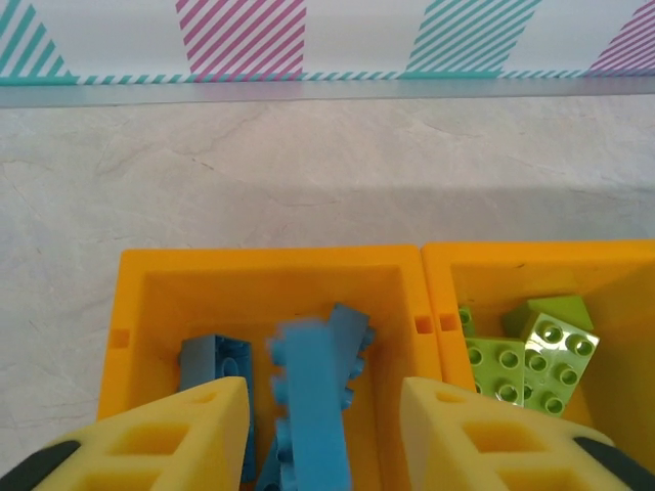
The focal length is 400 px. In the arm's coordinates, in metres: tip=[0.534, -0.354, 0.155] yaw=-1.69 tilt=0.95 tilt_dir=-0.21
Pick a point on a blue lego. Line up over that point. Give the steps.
Blue lego: at (212, 357)
Going straight down, the gripper lands at: (291, 432)
Gap right in the image ≈ -0.039 m
Gap up in the image ≈ 0.028 m
Image right, in the arm's axes = (cos(yaw), sin(yaw)) = (cos(-1.69), sin(-1.69)) = (-0.119, -0.993)
Image up, in the arm's axes = (-sin(yaw), cos(yaw)) = (0.993, -0.119)
Move = gap right * image right + gap up * image up = -0.039 * (-0.119, -0.993) + 0.028 * (0.993, -0.119) = (0.032, 0.035) m
New position = tip + move = (0.534, -0.354) + (0.032, 0.035) = (0.566, -0.319) m
Length of the move = sqrt(0.032^2 + 0.035^2) = 0.047 m
Lined up before the move (within 0.02 m)? 0.047 >= 0.02, so no
